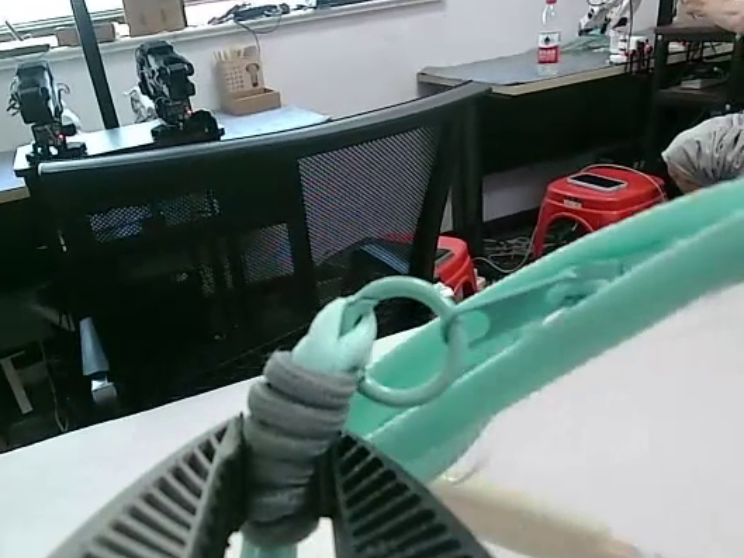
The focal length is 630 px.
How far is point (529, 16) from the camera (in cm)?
237.8
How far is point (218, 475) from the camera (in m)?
0.110
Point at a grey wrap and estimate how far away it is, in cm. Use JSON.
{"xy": [298, 405], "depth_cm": 11.9}
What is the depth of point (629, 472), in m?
0.368
